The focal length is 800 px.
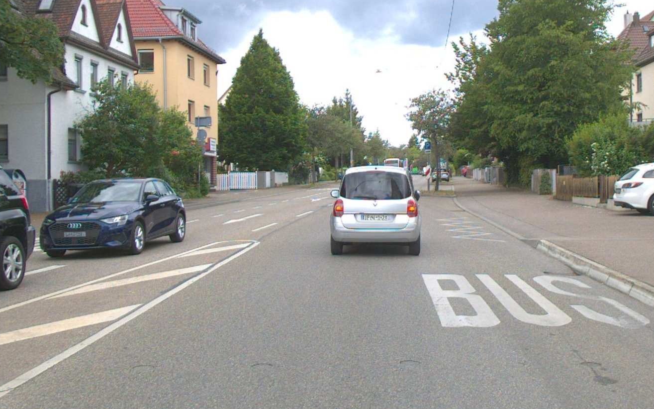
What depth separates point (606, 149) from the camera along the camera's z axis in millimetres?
27877

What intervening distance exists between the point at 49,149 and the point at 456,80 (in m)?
22.1

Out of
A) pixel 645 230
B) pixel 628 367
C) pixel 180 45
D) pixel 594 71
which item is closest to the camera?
pixel 628 367

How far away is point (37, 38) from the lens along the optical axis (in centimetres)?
2947

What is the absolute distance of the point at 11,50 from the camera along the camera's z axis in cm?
3044

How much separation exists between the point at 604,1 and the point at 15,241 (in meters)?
35.0

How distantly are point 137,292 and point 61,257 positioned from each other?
244 inches

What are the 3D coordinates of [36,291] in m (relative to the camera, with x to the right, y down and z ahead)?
(-3.83, 1.09, 11.02)

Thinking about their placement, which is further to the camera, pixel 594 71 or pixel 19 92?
pixel 594 71

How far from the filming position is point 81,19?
3684 centimetres

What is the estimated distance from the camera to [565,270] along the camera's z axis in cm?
1278

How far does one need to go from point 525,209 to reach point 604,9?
16.5 m

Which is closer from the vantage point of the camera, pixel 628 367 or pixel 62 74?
pixel 628 367

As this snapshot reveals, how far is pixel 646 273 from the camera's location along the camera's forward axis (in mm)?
10351

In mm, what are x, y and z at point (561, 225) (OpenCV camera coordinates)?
(6137, 517, 20662)

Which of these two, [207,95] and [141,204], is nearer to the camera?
[141,204]

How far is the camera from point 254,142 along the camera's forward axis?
64.9 metres

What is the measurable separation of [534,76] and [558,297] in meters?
32.4

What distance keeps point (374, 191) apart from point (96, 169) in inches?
1063

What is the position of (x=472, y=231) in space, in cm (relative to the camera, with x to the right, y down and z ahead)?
(361, 65, 1984)

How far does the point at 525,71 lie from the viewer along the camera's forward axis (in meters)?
41.1

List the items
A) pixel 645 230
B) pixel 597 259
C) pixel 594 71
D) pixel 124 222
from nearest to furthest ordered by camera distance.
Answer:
1. pixel 597 259
2. pixel 124 222
3. pixel 645 230
4. pixel 594 71

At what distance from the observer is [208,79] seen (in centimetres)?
5751
